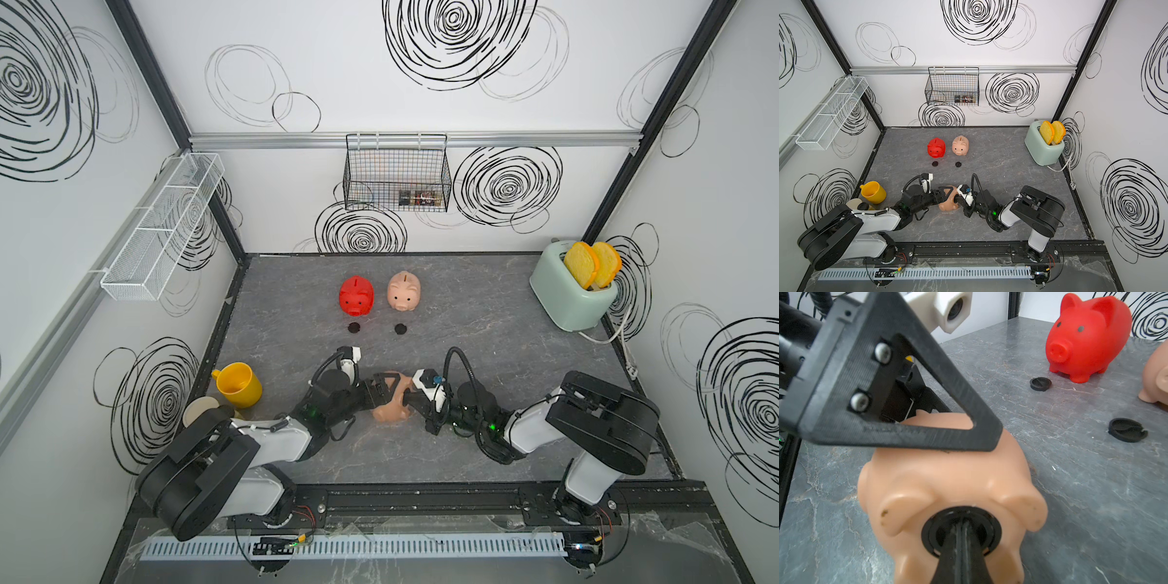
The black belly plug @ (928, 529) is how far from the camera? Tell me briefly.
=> The black belly plug @ (928, 529) lies at roughly 8.2 centimetres from the camera.
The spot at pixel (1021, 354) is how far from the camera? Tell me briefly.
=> The spot at pixel (1021, 354) lies at roughly 40.4 centimetres from the camera.
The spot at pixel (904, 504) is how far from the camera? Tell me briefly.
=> The spot at pixel (904, 504) lies at roughly 6.8 centimetres from the camera.
